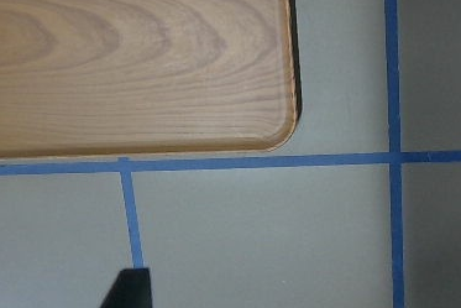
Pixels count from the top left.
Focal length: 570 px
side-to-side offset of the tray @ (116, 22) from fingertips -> 150 mm left, roughly.
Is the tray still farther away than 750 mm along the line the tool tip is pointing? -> no
